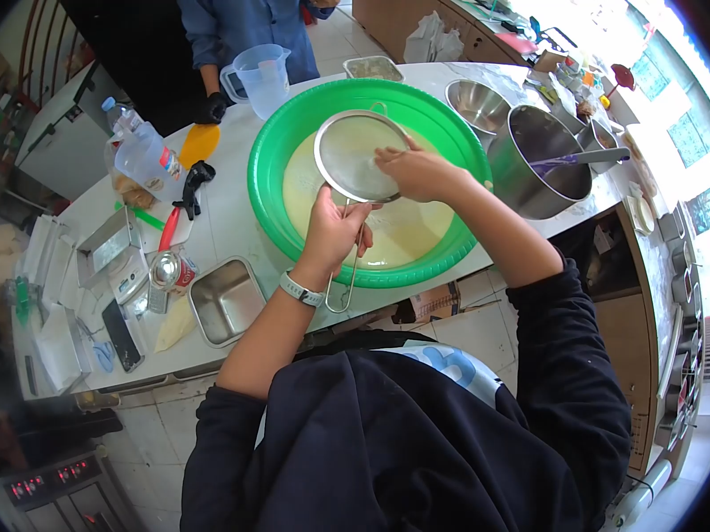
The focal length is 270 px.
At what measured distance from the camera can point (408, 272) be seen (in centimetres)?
35.4

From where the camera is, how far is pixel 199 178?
19.57 inches

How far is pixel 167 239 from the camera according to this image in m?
0.472

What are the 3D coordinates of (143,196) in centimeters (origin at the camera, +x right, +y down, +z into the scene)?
(-47.2, -16.1, 46.6)

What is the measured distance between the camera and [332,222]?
308mm

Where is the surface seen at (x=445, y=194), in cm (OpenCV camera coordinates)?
(10.5, -8.3, 29.9)

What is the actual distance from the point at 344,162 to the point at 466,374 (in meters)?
0.334

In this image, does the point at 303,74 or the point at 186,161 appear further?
the point at 303,74

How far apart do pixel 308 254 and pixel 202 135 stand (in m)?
0.499

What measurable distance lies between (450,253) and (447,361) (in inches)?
6.47

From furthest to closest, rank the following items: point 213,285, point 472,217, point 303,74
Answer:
point 303,74 > point 213,285 > point 472,217

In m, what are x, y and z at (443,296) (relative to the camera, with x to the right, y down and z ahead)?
(0.311, 0.107, 0.921)

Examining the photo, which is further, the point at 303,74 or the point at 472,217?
the point at 303,74

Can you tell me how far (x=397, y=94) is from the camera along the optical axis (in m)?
0.437

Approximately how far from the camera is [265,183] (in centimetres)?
40.1

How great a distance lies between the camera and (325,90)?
0.418m

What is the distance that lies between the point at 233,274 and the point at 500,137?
541mm

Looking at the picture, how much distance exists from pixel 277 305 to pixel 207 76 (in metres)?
0.658

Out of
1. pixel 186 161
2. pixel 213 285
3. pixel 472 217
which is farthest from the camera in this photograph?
pixel 186 161

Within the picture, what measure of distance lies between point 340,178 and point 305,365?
0.259 m

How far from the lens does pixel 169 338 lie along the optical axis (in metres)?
0.431

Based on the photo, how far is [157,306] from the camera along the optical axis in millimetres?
455
